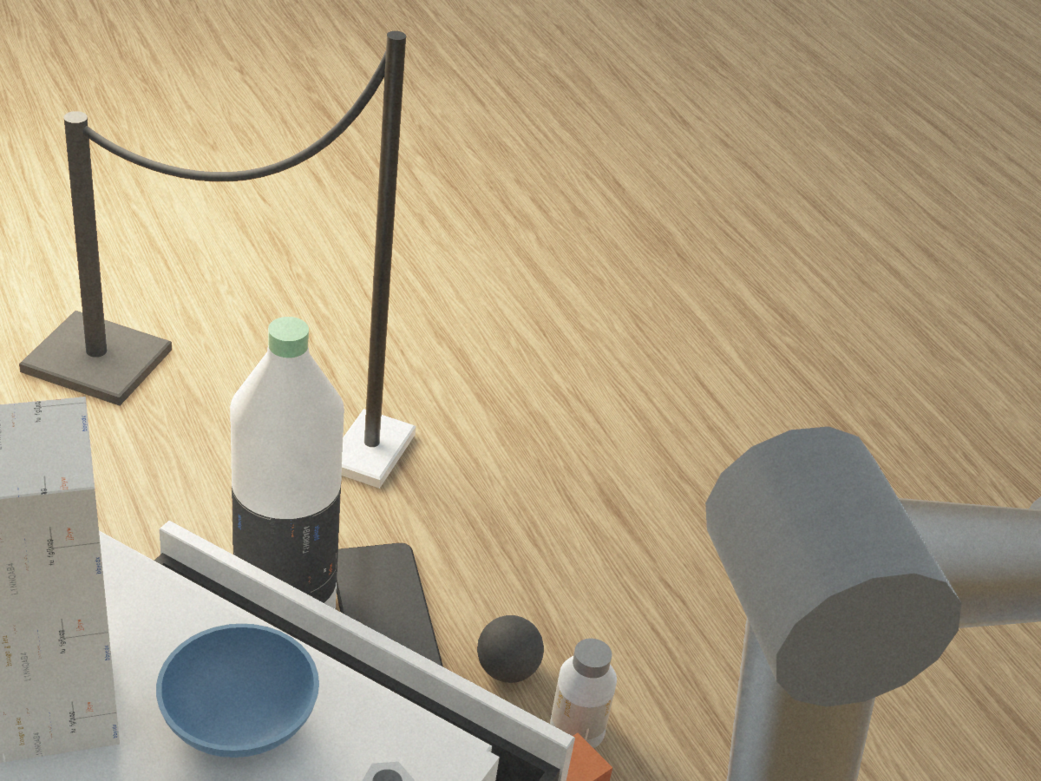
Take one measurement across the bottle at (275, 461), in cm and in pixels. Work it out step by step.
Actual size ≈ 8.5 cm
Edges: (232, 459), (341, 464)
Size in the image = sqrt((341 - 232)^2 + (464 - 459)^2) = 109 px
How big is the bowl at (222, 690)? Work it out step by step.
Actual size ≈ 8.9 cm
Edges: (156, 690), (317, 690)
Size in the image = 317 - 156 = 161 px
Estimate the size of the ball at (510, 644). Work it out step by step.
Actual size ≈ 5.5 cm
Edges: (510, 615), (510, 682)
Size in the image = 682 - 615 = 67 px
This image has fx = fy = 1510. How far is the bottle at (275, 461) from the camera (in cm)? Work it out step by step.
Depth = focal length * actual size / size in the image = 1510 * 8.5 / 109 = 117.8 cm
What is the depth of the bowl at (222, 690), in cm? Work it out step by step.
Depth = focal length * actual size / size in the image = 1510 * 8.9 / 161 = 83.5 cm
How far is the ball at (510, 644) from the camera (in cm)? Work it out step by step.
Depth = focal length * actual size / size in the image = 1510 * 5.5 / 67 = 124.0 cm
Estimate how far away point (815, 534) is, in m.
0.54
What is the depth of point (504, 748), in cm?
109.4
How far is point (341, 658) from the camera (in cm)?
114.1
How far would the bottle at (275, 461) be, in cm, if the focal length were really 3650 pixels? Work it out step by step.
Depth = focal length * actual size / size in the image = 3650 * 8.5 / 109 = 284.6 cm
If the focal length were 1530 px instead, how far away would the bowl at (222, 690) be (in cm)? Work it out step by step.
Depth = focal length * actual size / size in the image = 1530 * 8.9 / 161 = 84.6 cm
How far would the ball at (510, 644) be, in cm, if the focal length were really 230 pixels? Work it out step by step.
Depth = focal length * actual size / size in the image = 230 * 5.5 / 67 = 18.9 cm
